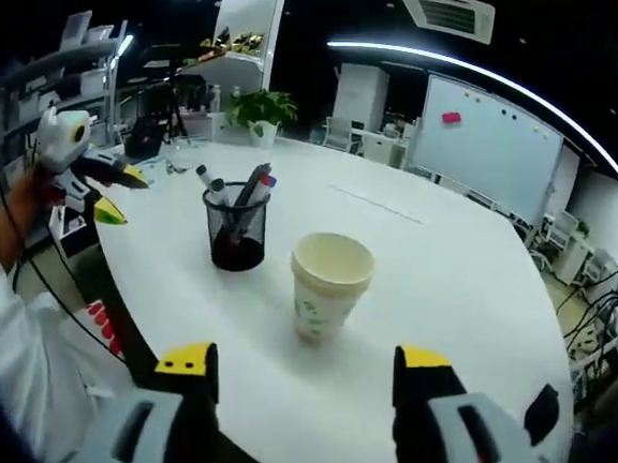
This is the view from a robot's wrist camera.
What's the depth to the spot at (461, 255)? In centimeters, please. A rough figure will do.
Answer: 42 cm
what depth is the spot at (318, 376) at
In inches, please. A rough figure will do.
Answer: 7 in
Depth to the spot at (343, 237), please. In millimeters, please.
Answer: 220 mm
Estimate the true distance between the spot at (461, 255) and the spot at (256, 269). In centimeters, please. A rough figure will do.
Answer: 43 cm
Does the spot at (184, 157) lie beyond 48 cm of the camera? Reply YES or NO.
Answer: YES
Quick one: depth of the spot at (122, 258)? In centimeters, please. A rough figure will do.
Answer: 27 cm
